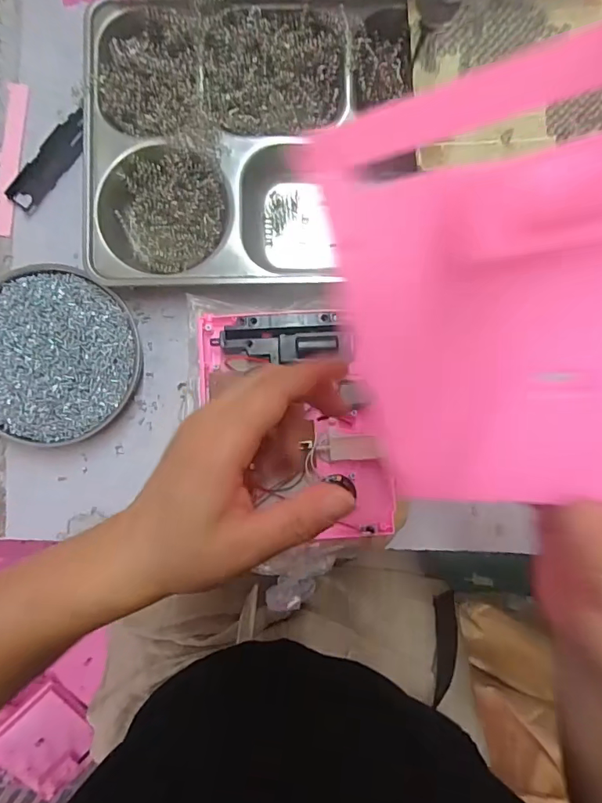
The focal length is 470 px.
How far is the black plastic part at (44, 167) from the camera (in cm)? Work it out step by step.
Edges: (83, 110), (10, 201)
Real size: about 9.4 cm
Size in the image = sqrt((83 - 10)^2 + (201 - 110)^2) = 117 px
Distance from the camera = focal length * real size / size in the image = 470 * 9.4 / 117 = 37.8 cm
